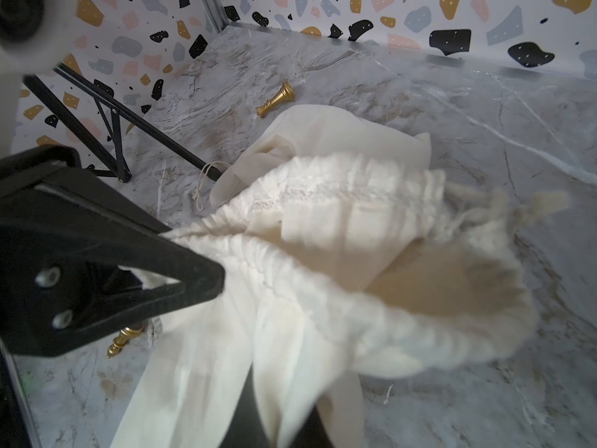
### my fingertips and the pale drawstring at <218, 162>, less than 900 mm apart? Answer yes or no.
Yes

